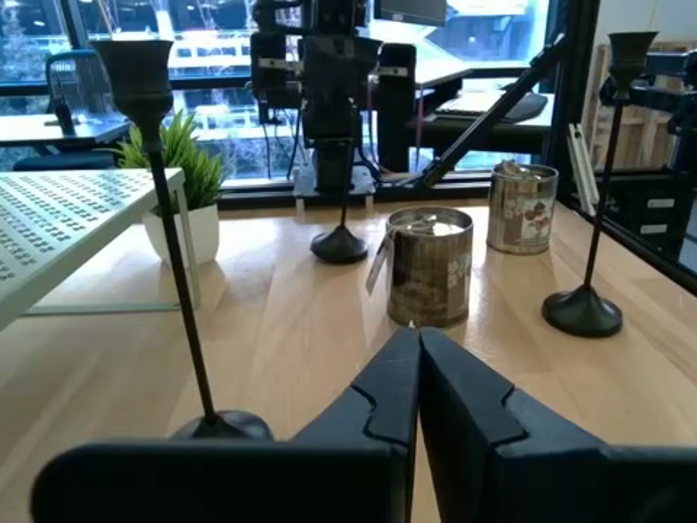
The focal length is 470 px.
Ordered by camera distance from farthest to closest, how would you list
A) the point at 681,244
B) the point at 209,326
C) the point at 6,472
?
the point at 681,244 > the point at 209,326 > the point at 6,472

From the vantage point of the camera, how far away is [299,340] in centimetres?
41.0

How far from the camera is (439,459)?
0.265 feet

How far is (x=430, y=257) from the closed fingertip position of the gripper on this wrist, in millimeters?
279

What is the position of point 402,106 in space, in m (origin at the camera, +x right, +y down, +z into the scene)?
(0.125, -0.351, 1.066)

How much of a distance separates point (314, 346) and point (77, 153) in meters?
2.43

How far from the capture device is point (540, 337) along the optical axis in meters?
0.39

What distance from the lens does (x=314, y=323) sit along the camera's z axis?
434mm

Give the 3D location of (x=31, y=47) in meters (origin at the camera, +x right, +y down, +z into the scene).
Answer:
(-2.113, -1.429, 3.220)

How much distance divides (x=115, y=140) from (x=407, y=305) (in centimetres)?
201.0

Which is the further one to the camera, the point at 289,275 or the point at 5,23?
the point at 5,23

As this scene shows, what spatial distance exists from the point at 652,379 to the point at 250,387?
0.30 m

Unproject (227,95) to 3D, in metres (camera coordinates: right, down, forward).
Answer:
(-0.856, -1.178, 3.376)

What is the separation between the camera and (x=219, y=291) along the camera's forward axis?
50.1 centimetres

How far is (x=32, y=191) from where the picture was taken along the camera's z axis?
1.203 ft

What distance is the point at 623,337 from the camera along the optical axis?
1.269ft

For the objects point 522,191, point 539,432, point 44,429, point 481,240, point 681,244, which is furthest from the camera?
point 681,244

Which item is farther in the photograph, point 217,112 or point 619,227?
point 217,112

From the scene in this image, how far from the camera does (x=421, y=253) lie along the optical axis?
383 mm

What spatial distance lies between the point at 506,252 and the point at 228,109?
3.22 m

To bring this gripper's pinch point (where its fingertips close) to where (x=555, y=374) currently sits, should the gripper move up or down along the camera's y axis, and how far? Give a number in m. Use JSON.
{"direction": "down", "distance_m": 0.066}

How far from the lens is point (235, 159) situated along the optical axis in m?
3.54

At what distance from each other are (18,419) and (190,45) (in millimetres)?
3391

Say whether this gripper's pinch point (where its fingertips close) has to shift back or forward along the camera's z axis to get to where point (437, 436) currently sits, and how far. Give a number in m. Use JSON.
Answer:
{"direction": "back", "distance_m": 0.027}

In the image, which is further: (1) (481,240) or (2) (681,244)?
(2) (681,244)

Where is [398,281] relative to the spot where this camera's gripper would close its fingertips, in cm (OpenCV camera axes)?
(2.8, -0.3, 29.6)

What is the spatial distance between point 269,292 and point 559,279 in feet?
1.01
